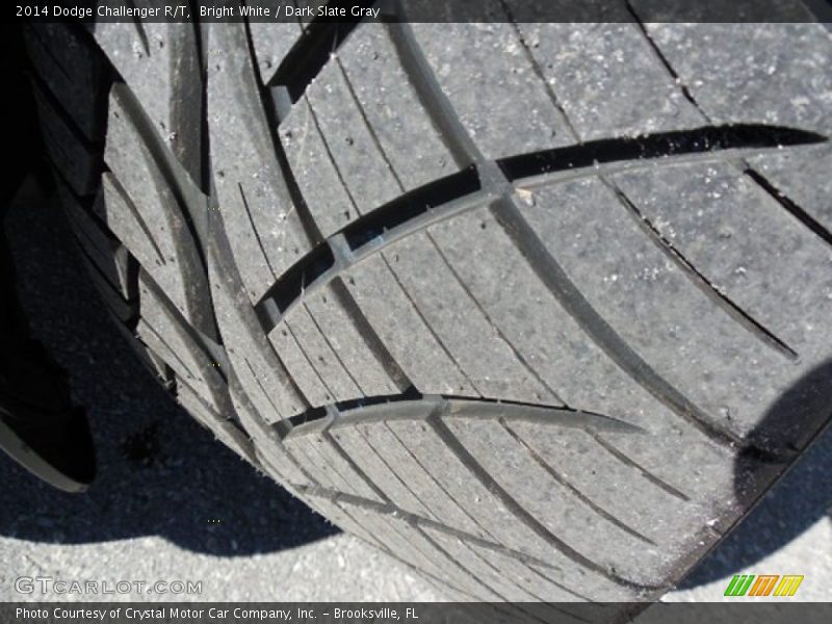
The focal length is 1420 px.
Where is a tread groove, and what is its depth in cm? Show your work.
Pixel: (517, 175)
Endpoints: (263, 295), (821, 137)
Size in pixels = sqrt((821 - 263)^2 + (295 - 137)^2) = 580 px
Actual size ≈ 11.5 cm
Depth = focal length * actual size / size in pixels = 1420 * 11.5 / 580 = 28.2 cm
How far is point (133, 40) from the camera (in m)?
0.321
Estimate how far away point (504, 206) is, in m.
0.286
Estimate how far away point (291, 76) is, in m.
0.303
